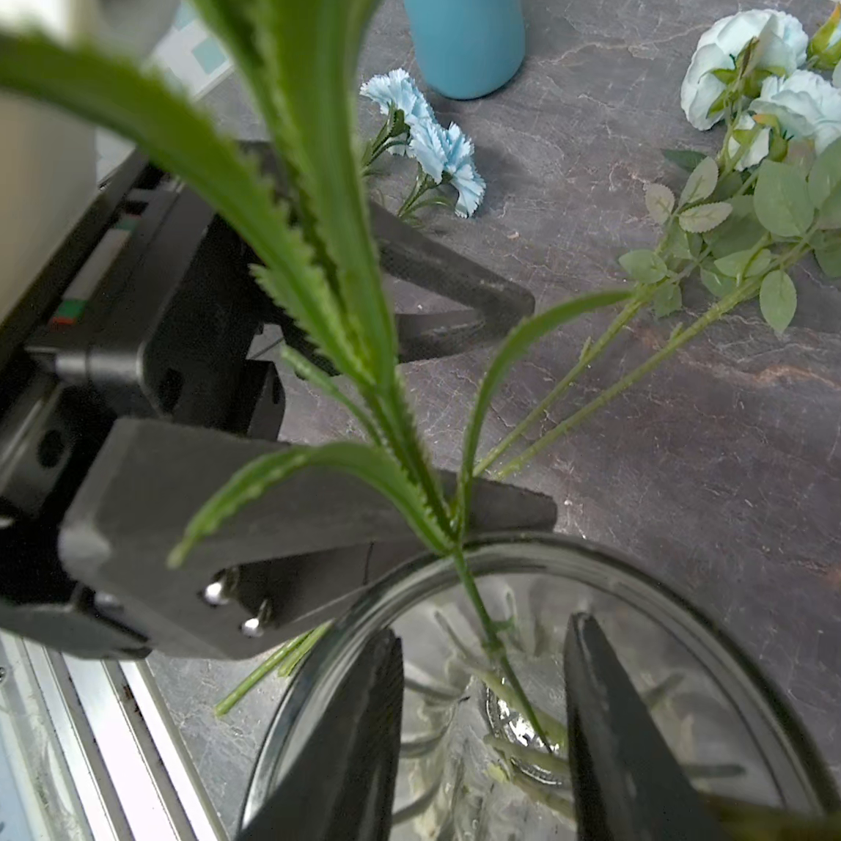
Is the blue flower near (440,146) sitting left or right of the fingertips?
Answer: Left.
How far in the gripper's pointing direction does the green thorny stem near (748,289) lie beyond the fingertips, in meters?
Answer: 0.231 m.
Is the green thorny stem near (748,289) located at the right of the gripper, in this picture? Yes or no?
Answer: Yes.
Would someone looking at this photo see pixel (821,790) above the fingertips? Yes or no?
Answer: No.
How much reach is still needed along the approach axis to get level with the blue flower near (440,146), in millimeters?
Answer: 341 mm.
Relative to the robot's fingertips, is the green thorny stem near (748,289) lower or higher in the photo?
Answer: Higher.
